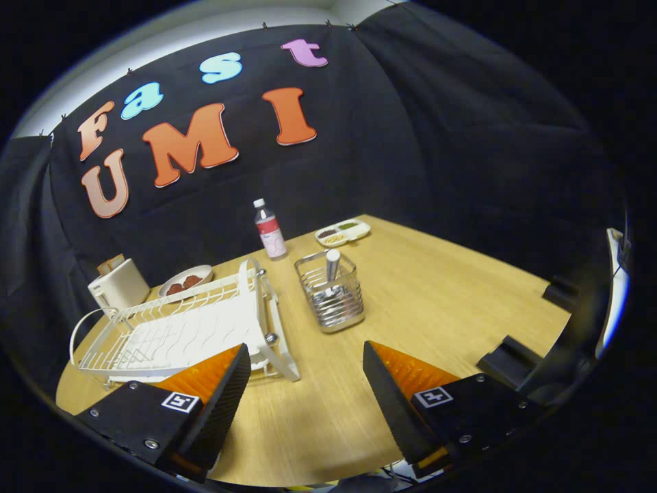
> In the actual world, point (366, 400) is how far from point (321, 137)? No need to be exact.
roughly 88cm
> In the actual world, point (348, 346) is how far from point (179, 249)? No need to be exact.
roughly 80cm
> In the actual world, point (291, 296) is how far from point (335, 396)? No need to be exact.
roughly 25cm
> How far away from the viewer does point (348, 346) sit? No need to be exact.
The depth is 24cm.
> Compared with point (179, 249), is point (335, 396) farther from the camera? Answer yes or no.
No.
